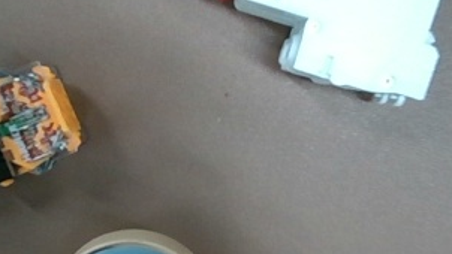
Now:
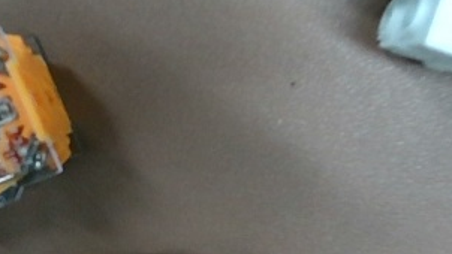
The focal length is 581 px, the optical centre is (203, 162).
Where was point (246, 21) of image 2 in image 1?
[194, 54]
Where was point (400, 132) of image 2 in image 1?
[298, 124]
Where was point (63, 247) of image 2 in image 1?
[75, 208]
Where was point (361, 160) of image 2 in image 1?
[274, 144]
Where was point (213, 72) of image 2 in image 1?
[173, 88]
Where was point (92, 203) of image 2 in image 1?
[94, 178]
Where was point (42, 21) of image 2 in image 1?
[60, 56]
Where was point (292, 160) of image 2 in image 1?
[228, 145]
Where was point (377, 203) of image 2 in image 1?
[286, 173]
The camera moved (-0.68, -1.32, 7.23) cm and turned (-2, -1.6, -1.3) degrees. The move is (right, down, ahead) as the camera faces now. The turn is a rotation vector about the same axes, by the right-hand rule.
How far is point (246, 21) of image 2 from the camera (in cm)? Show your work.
Same point in image 1: (194, 54)
Lens distortion: small
Without the rotation = (194, 54) rotated by (2, 1.6, 1.3) degrees = (213, 33)
Disparity in x = 213 - 246 = -33 px
Pixels from centre = 213 - 203 = 10 px
Depth = (focal length * move right - pixels from centre * move ahead) / disparity = (581 * (-0.68) - 10 * 7.23) / (-33) = (-395.08 - 72.3) / (-33) = -467.38 / (-33) = 14.2 cm
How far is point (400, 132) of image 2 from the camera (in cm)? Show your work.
Same point in image 1: (298, 124)
Lens distortion: small
Without the rotation = (298, 124) rotated by (2, 1.6, 1.3) degrees = (316, 106)
Disparity in x = 316 - 400 = -84 px
Pixels from centre = 316 - 203 = 113 px
Depth = (focal length * move right - pixels from centre * move ahead) / disparity = (581 * (-0.68) - 113 * 7.23) / (-84) = (-395.08 - 816.99) / (-84) = -1212.07 / (-84) = 14.4 cm
